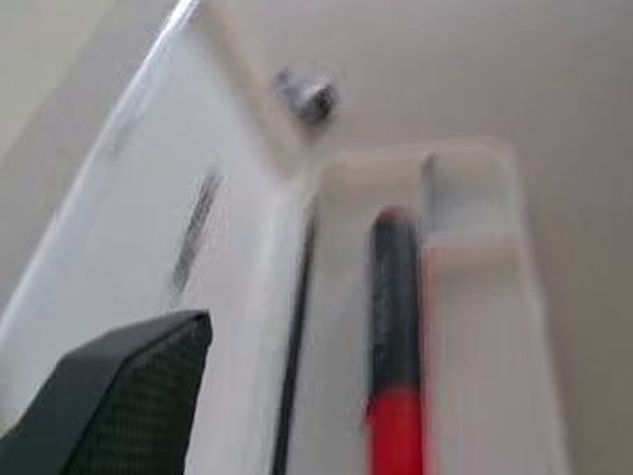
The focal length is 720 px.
Would you say the surface at <483, 229> is behind the red marker @ <396, 356>, depth-wise, from the camera's view?
Answer: Yes.
Would you say the surface at <347, 303> is behind the surface at <385, 200>, depth-wise, from the camera's view?
Answer: No.
Would you say the surface at <75, 356> is behind the surface at <191, 174>, depth-wise, from the camera's view?
Answer: No.
Would you say the surface at <354, 454> is behind the surface at <55, 421>, depth-wise, from the camera's view?
Answer: Yes.
Give an estimate of the distance between the surface at <354, 454> and the surface at <347, 303>. (Unit: meters) Round it. Leave out the unit.
Answer: 0.07
